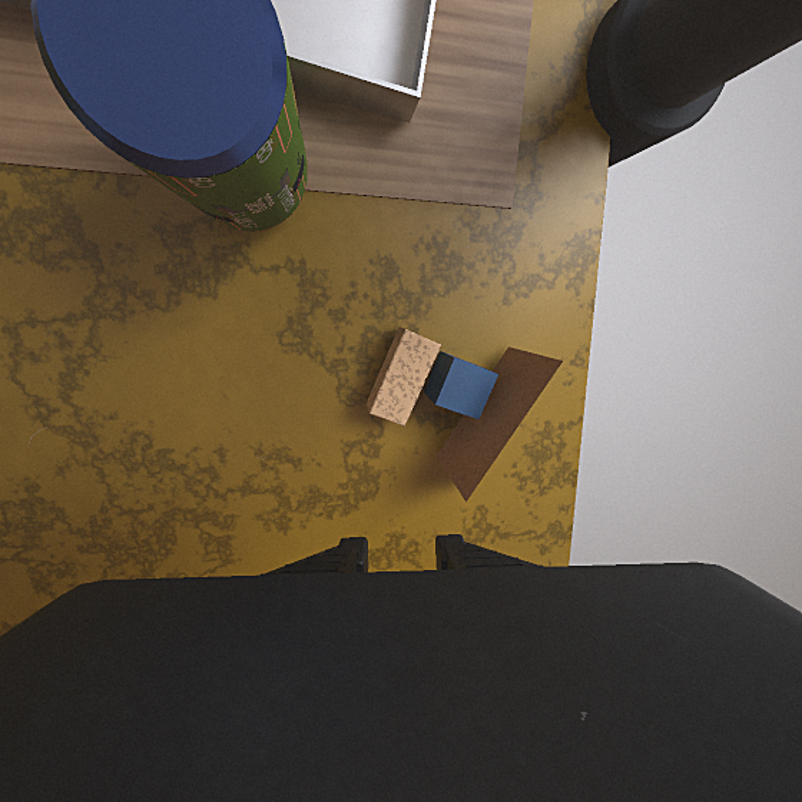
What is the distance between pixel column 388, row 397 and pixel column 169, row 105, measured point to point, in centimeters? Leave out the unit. 17.2
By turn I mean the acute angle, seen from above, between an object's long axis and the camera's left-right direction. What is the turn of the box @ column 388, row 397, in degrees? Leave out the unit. 66
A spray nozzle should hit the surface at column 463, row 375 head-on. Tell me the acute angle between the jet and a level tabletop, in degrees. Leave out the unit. 90
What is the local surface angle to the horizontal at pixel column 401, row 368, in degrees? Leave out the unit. 0
